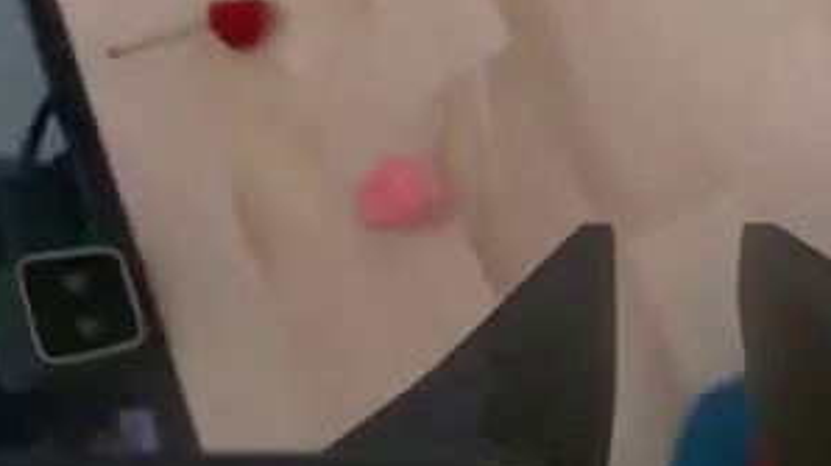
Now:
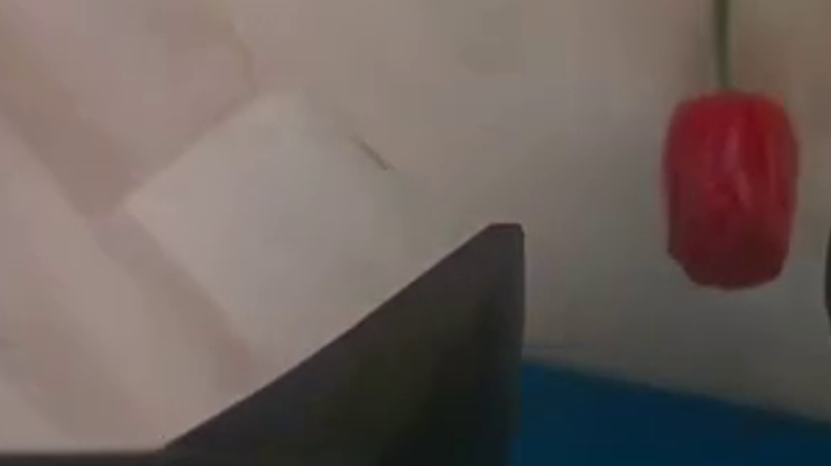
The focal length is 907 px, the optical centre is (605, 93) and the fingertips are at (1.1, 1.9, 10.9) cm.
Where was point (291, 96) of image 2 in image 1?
[737, 193]
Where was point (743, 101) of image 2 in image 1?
out of view
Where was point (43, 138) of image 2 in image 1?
[599, 203]
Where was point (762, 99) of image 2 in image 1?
out of view
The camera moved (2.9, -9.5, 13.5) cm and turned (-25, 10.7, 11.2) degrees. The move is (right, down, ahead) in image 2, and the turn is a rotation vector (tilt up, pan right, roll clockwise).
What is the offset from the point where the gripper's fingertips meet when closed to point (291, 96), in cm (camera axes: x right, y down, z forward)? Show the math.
In image 1: (737, 193)
Lens distortion: small
Without the rotation = (737, 193) rotated by (25, -10.7, -11.2) degrees = (545, -224)
Parallax in y = -224 - 96 = -320 px
Pixels from centre = -224 - 93 = -317 px
Depth = (focal length × move down - pixels from centre × move ahead) / parallax = (907 × (-9.5) - (-317) × 13.5) / (-320) = (-8616.5 - (-4279.5)) / (-320) = -4337 / (-320) = 13.6 cm
Right of the camera = (x - centre x) × depth / focal length = (291 - 605) × 13.6 / 907 = -4.7 cm
Down from the camera = (y - centre y) × depth / focal length = (96 - 93) × 13.6 / 907 = 0.0 cm
Offset = (right, down, depth) - fingertips = (-4.7, 0.0, 13.6) - (1.1, 1.9, 10.9) = (-5.8, -1.9, 2.7) cm
Between the fingers? no
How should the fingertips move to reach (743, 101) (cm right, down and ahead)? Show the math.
In image 1: out of view, so can't triangulate
Depth ≈ 11.2 cm
Right of the camera = (x - centre x) × depth / focal length = (743 - 605) × 11.2 / 907 = 1.7 cm
Down from the camera = (y - centre y) × depth / focal length = (101 - 93) × 11.2 / 907 = 0.1 cm
Offset = (right, down, depth) - fingertips = (1.7, 0.1, 11.2) - (1.1, 1.9, 10.9) = (0.6, -1.8, 0.3) cm
Between the fingers? maybe
